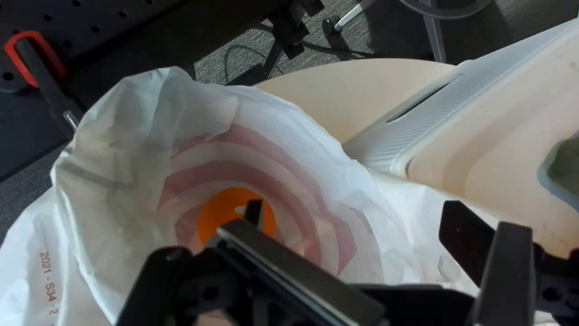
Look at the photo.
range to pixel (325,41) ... 1.329 m
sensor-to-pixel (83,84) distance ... 0.286 m
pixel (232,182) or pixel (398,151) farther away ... pixel (232,182)
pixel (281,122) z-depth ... 0.303 m
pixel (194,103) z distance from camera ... 0.287 m
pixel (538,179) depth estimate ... 0.280 m
